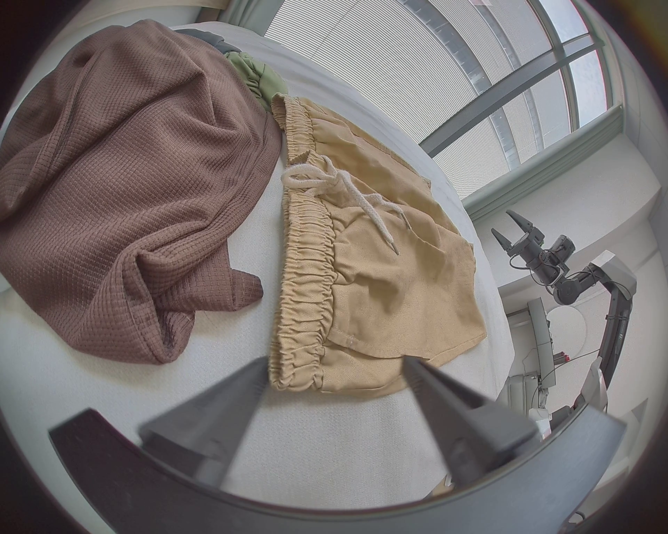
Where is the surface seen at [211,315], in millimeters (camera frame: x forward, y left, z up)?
(85, 67, -26)

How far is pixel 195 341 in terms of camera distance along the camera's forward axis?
0.074m

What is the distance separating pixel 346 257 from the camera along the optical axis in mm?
119

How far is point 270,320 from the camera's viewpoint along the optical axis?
10.3cm

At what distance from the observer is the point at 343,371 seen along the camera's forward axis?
0.100 meters

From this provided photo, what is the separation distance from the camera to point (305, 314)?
0.303ft

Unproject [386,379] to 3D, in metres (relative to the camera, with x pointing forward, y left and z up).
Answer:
(0.118, -0.039, -0.082)

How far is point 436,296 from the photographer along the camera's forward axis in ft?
0.776

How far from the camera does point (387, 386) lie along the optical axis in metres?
0.123

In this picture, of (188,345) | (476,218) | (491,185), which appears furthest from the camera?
(476,218)

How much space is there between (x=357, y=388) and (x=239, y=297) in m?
0.090

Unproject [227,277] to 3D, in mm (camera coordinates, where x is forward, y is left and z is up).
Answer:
(80, 51, -5)

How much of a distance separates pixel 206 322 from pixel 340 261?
0.086 meters

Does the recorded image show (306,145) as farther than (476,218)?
No

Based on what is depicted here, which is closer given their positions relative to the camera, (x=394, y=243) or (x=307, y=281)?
(x=307, y=281)

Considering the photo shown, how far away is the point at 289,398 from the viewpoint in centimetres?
8.9

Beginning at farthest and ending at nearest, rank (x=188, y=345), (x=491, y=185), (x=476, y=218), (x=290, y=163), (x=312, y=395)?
(x=476, y=218), (x=491, y=185), (x=290, y=163), (x=312, y=395), (x=188, y=345)

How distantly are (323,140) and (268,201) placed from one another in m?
0.095

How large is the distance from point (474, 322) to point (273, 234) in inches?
14.37

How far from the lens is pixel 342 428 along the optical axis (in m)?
0.097

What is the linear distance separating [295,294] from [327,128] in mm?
179

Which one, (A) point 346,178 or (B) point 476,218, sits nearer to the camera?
(A) point 346,178

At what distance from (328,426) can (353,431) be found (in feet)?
0.075
